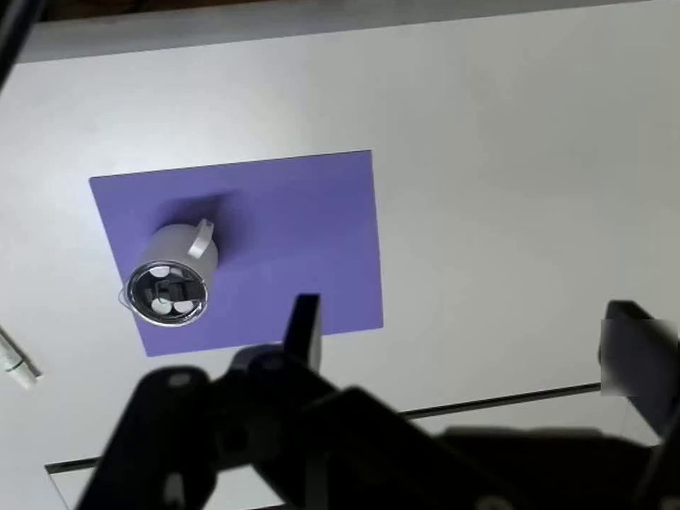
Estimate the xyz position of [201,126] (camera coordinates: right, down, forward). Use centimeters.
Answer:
(-15.3, -14.3, 59.0)

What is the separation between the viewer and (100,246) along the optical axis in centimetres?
65.0

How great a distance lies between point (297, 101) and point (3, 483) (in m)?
0.732

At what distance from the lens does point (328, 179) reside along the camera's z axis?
632 millimetres

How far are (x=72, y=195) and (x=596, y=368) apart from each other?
0.787m

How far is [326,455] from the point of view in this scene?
0.093m

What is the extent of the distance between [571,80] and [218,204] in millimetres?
440

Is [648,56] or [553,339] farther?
[553,339]

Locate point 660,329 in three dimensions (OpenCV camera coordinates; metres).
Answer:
(0.082, 0.019, 0.130)

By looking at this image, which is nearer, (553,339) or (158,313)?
(158,313)

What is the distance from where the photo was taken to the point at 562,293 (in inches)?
29.28

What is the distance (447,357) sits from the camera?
2.562ft

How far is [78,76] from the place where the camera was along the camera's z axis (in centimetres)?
55.7

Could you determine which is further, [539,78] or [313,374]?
[539,78]

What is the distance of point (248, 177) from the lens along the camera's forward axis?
62.3cm

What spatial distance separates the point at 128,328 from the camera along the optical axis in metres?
0.709

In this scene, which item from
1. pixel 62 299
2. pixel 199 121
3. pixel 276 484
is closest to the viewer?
pixel 276 484

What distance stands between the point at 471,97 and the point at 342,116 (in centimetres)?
15.0

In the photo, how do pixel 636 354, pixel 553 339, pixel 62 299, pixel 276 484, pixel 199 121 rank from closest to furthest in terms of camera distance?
pixel 276 484, pixel 636 354, pixel 199 121, pixel 62 299, pixel 553 339

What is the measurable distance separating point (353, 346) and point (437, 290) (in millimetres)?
146

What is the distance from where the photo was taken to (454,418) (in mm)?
843

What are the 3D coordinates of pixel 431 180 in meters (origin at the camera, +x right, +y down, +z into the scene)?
(0.114, -0.092, 0.643)

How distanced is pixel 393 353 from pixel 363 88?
382 millimetres
